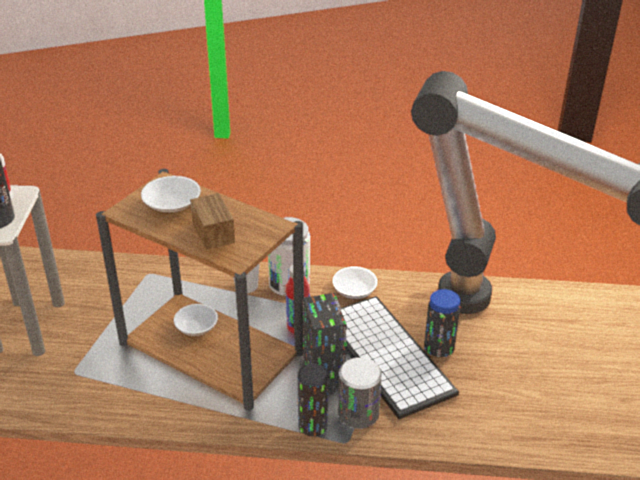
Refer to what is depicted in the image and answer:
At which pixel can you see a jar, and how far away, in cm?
(442, 323), 166.1 cm

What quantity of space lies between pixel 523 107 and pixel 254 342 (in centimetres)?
284.1

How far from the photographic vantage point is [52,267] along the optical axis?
177.0cm

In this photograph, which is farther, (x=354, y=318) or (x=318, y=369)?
(x=354, y=318)

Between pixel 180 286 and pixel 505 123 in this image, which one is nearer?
pixel 505 123

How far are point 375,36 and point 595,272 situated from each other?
7.013 ft

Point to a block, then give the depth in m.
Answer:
(212, 221), 1.461 m

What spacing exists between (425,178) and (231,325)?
209.9cm

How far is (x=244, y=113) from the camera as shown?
416.4 cm

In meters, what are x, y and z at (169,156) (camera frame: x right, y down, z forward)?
(-0.653, -0.362, 3.861)

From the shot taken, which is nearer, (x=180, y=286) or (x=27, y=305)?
(x=27, y=305)

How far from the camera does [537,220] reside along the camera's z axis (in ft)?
11.476

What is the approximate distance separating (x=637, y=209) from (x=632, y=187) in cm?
3.7

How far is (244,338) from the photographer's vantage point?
150.2cm

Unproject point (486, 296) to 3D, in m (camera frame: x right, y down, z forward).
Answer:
(0.339, 0.115, 1.813)

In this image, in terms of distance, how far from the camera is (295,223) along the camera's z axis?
154.1 cm

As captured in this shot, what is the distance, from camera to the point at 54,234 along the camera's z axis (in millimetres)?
3410

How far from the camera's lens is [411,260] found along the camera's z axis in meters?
3.294

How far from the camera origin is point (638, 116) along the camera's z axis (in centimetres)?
416.0
